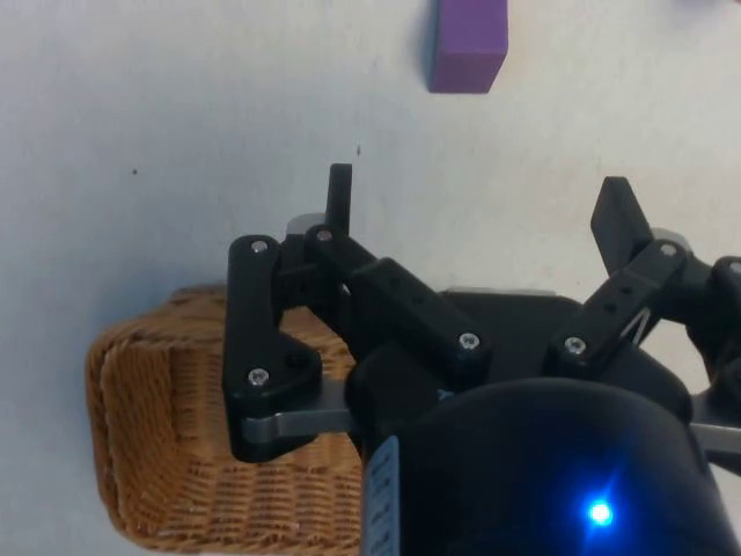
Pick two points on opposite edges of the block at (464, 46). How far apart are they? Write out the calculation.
Real size ≈ 3.0 cm
Endpoints: (435, 46), (507, 46)
Size in the image = 507 − 435 = 72 px
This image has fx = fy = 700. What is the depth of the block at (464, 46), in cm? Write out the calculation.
Distance = focal length × real size ÷ size in the image = 700 × 3.0 ÷ 72 = 29.2 cm
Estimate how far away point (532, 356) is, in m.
0.140
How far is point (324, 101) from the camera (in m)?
0.340
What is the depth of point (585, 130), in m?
0.355
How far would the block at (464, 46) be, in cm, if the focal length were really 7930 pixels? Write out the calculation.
Distance = focal length × real size ÷ size in the image = 7930 × 3.0 ÷ 72 = 330.4 cm
